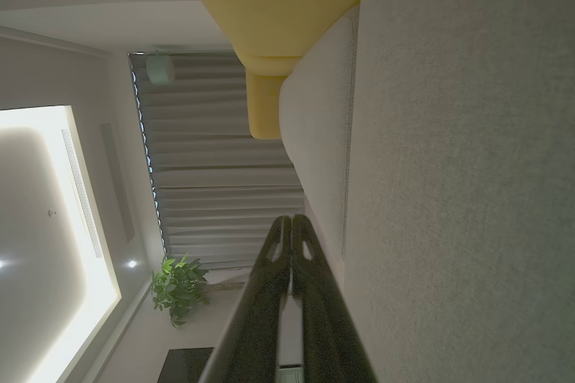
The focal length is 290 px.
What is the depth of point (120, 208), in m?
3.436
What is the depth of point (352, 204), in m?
0.383
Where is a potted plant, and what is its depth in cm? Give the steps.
Pixel: (180, 282)
Edge pixels: (177, 262), (182, 324)
Apparent size = √((182 − 177)² + (324 − 262)²) = 62 px
Physical size ≈ 72.2 cm
Distance = focal length × physical size / apparent size = 290 × 72.2 / 62 = 337.7 cm
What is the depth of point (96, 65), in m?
3.009
